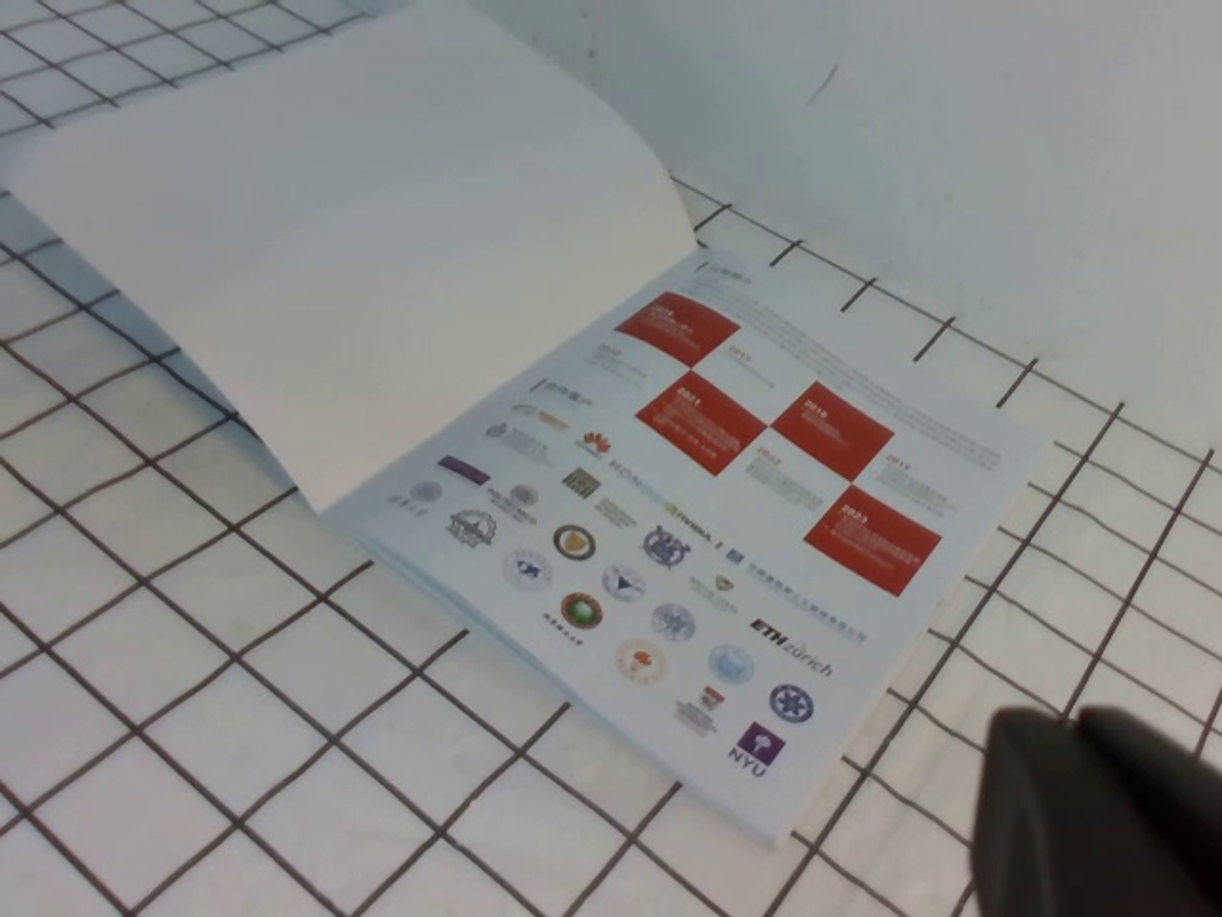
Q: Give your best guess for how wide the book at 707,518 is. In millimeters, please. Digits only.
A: 407
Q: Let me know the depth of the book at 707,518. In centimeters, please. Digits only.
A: 48.6
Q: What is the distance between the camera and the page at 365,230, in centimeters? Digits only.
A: 51.9
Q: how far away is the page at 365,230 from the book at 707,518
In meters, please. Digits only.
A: 0.202
